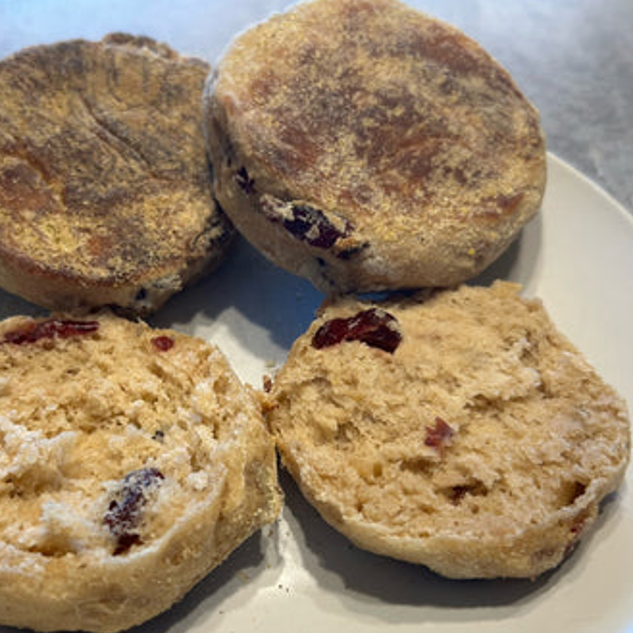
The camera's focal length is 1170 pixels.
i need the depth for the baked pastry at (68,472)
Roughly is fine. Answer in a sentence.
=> The camera is separated from the baked pastry at (68,472) by 25 cm.
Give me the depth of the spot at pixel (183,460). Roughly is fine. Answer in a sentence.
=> The estimated depth of the spot at pixel (183,460) from the camera is 24 cm.
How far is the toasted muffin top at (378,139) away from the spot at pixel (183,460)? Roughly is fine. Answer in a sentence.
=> The spot at pixel (183,460) lies at a distance from the toasted muffin top at (378,139) of about 10 cm.
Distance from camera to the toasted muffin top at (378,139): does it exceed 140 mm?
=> Yep.
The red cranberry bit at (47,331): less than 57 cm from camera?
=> Yep.
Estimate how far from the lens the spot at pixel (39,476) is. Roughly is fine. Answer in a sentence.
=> Looking through the camera, the spot at pixel (39,476) is about 24 cm away.
